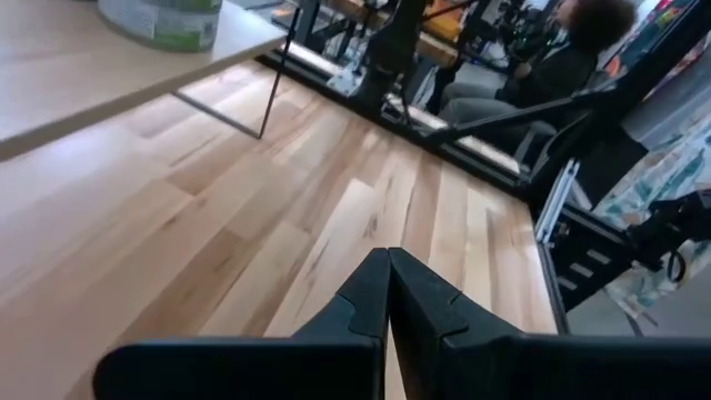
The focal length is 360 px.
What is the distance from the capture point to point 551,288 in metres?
0.509

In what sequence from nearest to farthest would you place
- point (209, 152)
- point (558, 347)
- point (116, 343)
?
point (558, 347) < point (116, 343) < point (209, 152)

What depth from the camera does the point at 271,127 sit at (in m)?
0.526

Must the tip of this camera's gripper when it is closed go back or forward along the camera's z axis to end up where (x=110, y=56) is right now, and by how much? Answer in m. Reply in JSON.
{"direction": "forward", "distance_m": 0.123}

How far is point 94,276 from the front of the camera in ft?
0.890

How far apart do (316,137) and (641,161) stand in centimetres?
328.1

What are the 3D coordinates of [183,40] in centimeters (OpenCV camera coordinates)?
(-13.1, -12.2, 26.9)

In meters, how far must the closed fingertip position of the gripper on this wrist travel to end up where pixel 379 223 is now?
0.351

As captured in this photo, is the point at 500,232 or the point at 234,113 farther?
the point at 500,232

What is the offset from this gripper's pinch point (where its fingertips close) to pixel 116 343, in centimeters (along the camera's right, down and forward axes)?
(-17.6, 7.8, 13.5)

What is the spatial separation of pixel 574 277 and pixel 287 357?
83.3 centimetres

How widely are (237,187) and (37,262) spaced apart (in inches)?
7.30

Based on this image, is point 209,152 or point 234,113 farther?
point 234,113

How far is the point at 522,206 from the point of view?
672mm

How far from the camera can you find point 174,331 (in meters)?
0.266

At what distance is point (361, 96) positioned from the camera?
2.206 feet

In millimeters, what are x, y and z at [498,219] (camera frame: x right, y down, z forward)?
(233, 27, 597)

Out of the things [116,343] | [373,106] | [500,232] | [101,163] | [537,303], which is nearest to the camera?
[116,343]

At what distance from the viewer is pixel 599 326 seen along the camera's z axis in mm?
2036

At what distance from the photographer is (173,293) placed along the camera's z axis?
286 mm

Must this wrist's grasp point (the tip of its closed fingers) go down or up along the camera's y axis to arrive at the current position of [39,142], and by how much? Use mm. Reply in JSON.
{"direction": "up", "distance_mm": 48}

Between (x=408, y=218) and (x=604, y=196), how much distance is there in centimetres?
335.4

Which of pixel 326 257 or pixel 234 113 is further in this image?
pixel 234 113

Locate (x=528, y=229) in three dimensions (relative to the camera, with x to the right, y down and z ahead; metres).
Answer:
(0.292, 0.045, 0.614)

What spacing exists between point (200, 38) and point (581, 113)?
23.97 inches

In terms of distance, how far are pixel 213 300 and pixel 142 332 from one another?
0.180ft

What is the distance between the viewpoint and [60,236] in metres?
0.284
